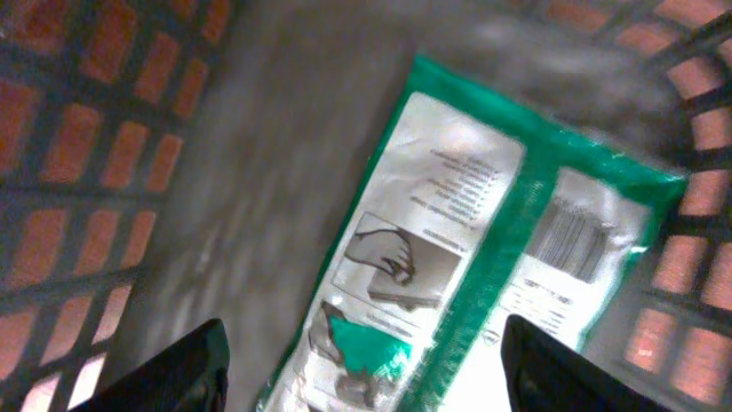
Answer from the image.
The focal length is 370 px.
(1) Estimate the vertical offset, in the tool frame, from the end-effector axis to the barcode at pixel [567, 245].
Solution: down by 2.1 centimeters
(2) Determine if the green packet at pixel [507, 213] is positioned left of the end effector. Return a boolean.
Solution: false
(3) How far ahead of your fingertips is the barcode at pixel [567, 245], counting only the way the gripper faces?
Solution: 7.9 centimeters
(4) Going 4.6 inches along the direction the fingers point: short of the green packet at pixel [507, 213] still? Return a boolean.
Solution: false
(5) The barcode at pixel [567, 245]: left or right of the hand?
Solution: right
